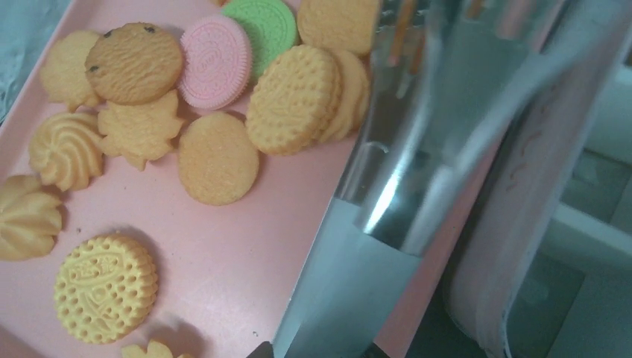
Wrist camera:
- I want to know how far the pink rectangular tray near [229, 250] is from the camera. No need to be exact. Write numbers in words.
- fifteen centimetres
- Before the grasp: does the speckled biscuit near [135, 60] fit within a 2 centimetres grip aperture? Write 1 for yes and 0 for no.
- 0
